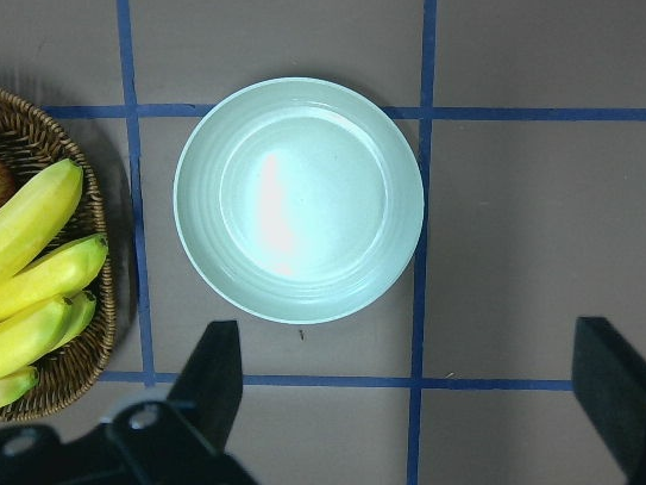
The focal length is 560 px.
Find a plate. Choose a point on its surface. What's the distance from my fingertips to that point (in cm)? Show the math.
Where the fingertips would meet: at (406, 332), depth ~ 15.9 cm
Plate: at (298, 199), depth ~ 45.4 cm
Forward = object depth - fingertip depth = 45.4 - 15.9 = 29.5 cm
Right of the fingertips ~ -6.7 cm
Down from the fingertips ~ -3.7 cm
Straight-line distance = sqrt(forward**2 + right**2 + down**2) = sqrt(29.5**2 + (-6.7)**2 + (-3.7)**2) = 30.5 cm
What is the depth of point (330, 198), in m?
0.453
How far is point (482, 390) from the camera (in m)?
0.491
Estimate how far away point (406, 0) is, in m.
0.428
